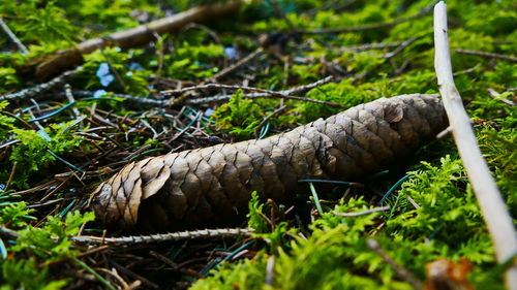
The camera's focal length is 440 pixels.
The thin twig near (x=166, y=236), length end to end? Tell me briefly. Somewhere around 6.0 centimetres.
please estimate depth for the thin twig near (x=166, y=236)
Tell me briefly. Roughly 14.6 centimetres from the viewpoint.
